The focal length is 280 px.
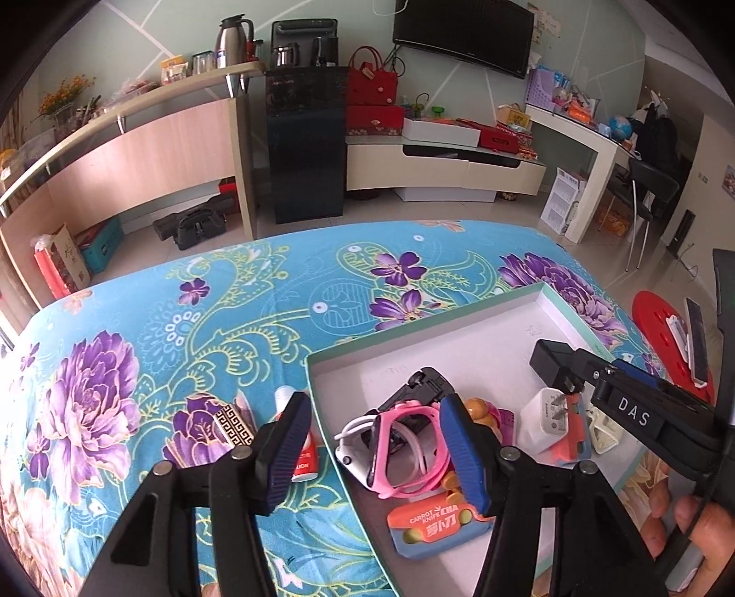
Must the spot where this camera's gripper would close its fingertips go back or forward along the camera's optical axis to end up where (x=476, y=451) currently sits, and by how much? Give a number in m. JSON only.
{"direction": "back", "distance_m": 0.055}

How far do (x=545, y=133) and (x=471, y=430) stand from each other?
237.4cm

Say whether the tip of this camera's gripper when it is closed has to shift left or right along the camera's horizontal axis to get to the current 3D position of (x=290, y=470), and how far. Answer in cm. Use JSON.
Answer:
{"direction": "left", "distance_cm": 2.7}

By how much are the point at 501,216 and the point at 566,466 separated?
160.8 centimetres

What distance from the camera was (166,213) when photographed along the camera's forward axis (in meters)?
1.182

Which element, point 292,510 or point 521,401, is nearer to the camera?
point 292,510

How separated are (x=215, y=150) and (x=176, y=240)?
448 mm

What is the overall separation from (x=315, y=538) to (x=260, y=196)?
59.68 inches

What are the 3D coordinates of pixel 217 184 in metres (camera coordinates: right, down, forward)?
(-0.808, -0.725, 1.173)

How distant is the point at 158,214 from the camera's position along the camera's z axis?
1165mm

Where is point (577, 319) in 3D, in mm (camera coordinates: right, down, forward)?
(238, -5, 266)

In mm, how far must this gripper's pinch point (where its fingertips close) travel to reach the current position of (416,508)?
89

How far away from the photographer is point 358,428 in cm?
17.8

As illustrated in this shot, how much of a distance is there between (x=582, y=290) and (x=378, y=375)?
1.130ft

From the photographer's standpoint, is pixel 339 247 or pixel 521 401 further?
pixel 339 247

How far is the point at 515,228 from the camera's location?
436 mm

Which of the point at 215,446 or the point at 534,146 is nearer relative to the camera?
the point at 215,446

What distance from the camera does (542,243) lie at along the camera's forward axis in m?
0.424

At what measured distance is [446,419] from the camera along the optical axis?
102 millimetres

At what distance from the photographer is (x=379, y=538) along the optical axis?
0.498 ft

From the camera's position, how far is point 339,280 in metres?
0.311

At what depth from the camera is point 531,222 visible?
4.824 ft

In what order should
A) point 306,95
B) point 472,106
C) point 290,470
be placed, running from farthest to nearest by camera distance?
point 472,106, point 306,95, point 290,470

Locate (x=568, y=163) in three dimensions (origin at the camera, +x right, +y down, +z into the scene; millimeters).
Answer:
(1687, -1382, 1704)

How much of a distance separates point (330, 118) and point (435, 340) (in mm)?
1073

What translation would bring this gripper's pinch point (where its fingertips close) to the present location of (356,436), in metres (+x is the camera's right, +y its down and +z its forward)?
(-0.011, 0.043, 0.052)

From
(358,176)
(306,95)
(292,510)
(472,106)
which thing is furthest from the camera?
(472,106)
